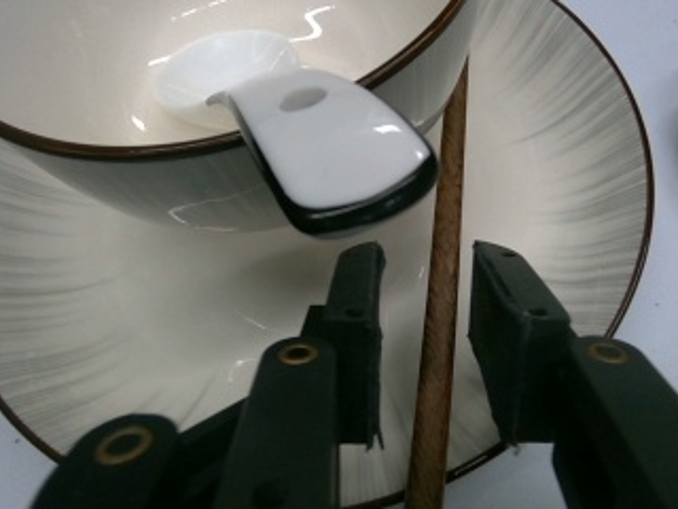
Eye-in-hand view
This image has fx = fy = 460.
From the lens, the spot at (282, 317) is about 130 mm away.
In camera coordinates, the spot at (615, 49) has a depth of 162 mm.
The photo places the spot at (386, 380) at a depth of 118 mm.
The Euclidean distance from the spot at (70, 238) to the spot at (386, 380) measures 103 mm.
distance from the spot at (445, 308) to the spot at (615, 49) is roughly 142 mm
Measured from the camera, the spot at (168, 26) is 139 mm away.
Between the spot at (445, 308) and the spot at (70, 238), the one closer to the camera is the spot at (445, 308).
